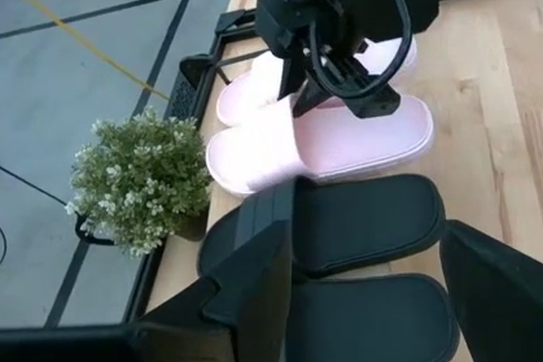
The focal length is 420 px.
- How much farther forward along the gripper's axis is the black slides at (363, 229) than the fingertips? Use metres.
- The approach depth from the fingertips to the black slides at (363, 229) is about 0.236 m.
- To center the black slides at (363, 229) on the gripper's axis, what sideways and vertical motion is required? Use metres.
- The alignment correction needed for the black slides at (363, 229) in gripper coordinates is 0.021 m to the right and 0.130 m down.
